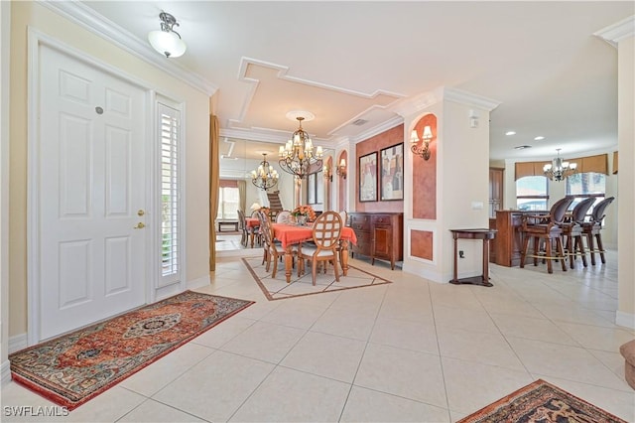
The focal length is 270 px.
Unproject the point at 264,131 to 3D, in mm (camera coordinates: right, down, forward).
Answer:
(-1139, -1713, 5691)

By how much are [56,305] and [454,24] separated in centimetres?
403

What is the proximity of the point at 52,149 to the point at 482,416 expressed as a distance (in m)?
3.31

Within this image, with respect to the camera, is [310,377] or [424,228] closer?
[310,377]

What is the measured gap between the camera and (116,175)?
249 centimetres

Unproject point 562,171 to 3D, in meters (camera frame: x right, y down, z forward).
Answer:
(6.45, -1.06, 6.99)

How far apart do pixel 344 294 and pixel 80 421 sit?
95.5 inches

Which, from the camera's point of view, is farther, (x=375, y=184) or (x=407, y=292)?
(x=375, y=184)

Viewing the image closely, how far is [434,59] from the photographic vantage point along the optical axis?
289 cm

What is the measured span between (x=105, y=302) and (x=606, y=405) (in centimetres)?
357

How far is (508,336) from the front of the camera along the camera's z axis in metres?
2.12

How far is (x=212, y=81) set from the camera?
3.45 m

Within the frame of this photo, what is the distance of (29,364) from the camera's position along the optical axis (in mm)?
1700

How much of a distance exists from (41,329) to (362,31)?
3.57m

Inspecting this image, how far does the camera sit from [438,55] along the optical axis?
2.81 meters

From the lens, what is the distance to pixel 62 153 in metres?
2.11

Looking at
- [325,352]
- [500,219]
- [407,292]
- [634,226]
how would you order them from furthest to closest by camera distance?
[500,219]
[407,292]
[634,226]
[325,352]

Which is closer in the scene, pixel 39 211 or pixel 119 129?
pixel 39 211

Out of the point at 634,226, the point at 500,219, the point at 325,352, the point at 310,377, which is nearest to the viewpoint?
the point at 310,377

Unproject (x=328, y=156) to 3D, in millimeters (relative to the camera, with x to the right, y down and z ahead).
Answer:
(297, -1431, 6895)

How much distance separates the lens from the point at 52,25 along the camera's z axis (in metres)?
2.04

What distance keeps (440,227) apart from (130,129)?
153 inches

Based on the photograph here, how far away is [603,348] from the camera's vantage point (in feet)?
6.35
